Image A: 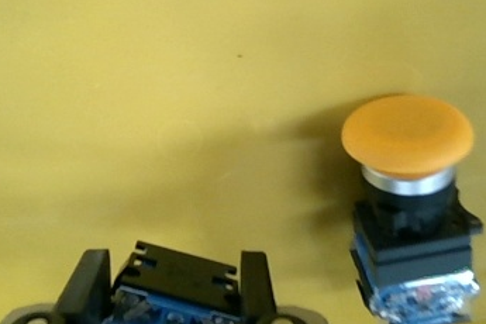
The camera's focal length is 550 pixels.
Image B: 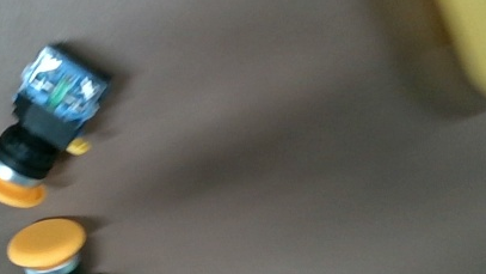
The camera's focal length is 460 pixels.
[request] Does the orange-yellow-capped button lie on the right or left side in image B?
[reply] left
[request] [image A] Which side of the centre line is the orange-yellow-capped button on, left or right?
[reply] right
